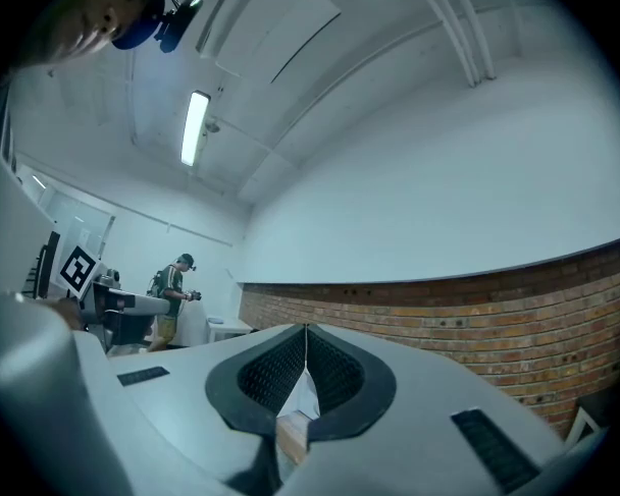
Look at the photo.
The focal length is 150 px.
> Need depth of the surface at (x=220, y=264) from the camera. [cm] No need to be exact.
approximately 267 cm
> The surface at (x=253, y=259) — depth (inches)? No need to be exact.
approximately 93 in
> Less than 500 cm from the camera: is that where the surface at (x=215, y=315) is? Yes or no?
yes
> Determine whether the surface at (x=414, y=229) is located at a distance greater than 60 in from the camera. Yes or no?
no
